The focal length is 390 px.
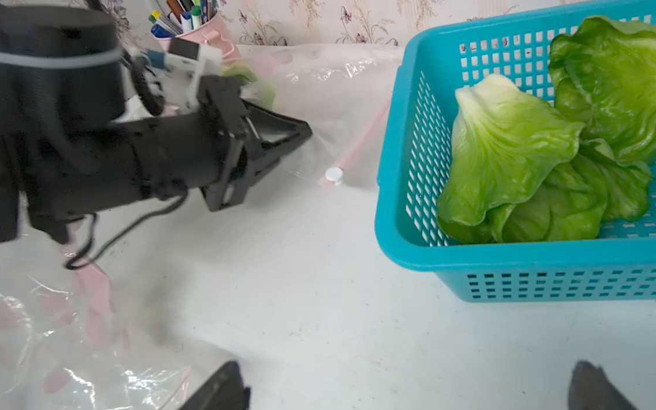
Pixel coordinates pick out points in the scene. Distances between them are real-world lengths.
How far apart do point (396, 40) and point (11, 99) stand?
507 mm

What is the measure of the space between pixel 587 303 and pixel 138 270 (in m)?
0.42

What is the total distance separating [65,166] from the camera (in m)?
0.28

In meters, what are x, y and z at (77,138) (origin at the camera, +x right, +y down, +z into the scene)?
(-0.155, -0.042, 0.281)

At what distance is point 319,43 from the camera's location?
0.71 meters

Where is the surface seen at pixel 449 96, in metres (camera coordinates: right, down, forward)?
(0.129, -0.107, 0.389)

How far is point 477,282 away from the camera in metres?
0.26

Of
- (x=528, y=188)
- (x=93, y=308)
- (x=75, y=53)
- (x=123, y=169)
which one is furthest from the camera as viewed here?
(x=93, y=308)

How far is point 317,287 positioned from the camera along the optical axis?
356mm

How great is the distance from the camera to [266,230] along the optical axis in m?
0.42

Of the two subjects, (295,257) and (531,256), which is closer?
(531,256)

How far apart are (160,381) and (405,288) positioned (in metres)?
0.20

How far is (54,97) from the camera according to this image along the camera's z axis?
0.26 meters

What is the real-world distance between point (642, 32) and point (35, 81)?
418 mm

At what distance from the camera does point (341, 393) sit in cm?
29.3

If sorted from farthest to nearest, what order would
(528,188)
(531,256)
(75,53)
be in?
(75,53), (528,188), (531,256)

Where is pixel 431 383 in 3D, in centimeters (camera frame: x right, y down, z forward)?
(7.3, 11.3, 27.3)

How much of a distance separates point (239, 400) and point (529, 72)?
383 mm

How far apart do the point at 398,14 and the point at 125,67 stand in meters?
0.43

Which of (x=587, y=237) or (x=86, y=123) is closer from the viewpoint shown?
(x=587, y=237)

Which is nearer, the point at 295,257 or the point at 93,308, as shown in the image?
the point at 295,257

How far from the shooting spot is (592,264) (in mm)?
188

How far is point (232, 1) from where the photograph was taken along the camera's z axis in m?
0.75
